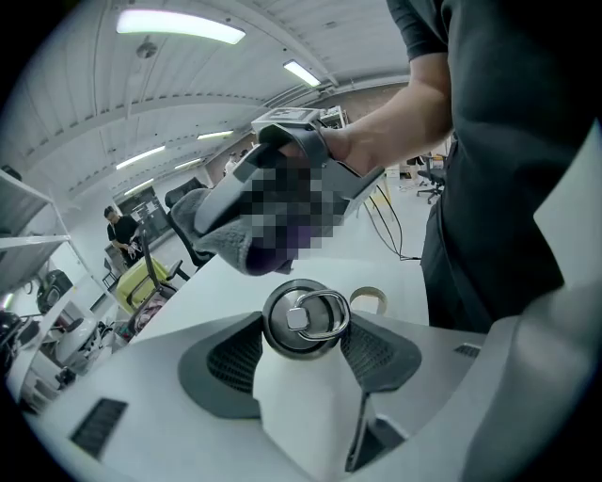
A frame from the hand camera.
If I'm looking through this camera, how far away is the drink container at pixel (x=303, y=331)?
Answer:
3.5 inches or so.
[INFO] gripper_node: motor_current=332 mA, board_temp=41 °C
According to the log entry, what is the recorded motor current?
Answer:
The recorded motor current is 332 mA.
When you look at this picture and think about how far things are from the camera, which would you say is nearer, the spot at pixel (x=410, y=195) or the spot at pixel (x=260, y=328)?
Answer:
The spot at pixel (x=260, y=328) is nearer.
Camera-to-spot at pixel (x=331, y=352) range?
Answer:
The depth is 6.2 inches.
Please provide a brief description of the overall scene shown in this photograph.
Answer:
The photograph is a wide-angle view of a bright indoor workspace with white tables, chairs and shelving. A person stands close to the camera with one arm extended over a table, near a round metallic lid with a loop handle positioned between two dark gripper fingers. Another person is visible in the background on the left.
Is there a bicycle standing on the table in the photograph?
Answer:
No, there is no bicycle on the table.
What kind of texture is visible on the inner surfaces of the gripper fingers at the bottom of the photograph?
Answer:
A fine, grid-like texture
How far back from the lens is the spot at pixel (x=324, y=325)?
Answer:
3.7 inches or so.
